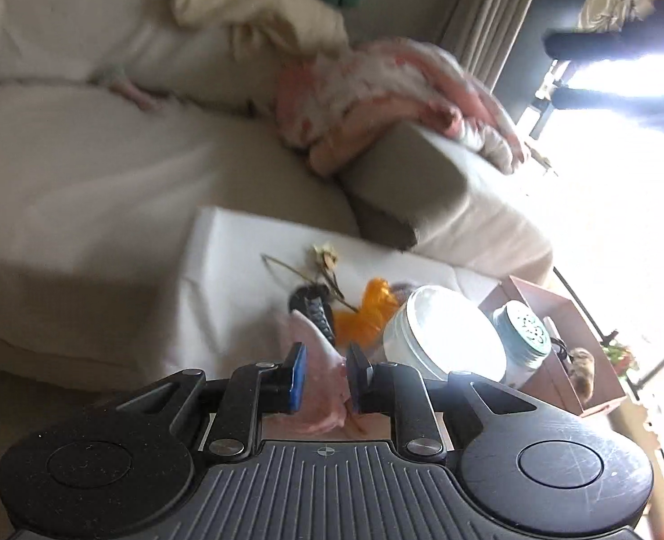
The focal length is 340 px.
<question>Does the photo show a pale green perforated lid?</question>
<answer>yes</answer>
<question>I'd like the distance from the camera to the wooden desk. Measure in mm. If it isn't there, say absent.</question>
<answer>absent</answer>
<question>How far away does the surface at (x=582, y=234) sit from the point where this was shot? Measure in mm.</question>
<answer>1971</answer>
<question>Which has the lower depth value, the surface at (x=222, y=436) or the surface at (x=101, y=91)?</question>
<answer>surface at (x=222, y=436)</answer>
